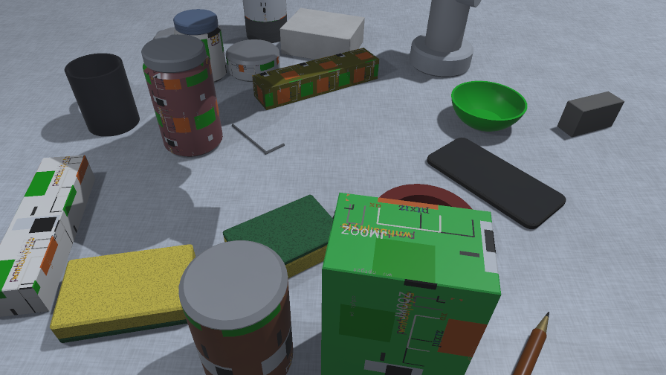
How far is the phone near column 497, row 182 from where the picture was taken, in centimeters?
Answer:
54.8
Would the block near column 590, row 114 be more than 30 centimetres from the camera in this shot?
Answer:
Yes.
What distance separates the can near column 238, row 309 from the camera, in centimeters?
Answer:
29.6
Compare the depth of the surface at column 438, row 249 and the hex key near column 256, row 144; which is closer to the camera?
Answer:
surface at column 438, row 249
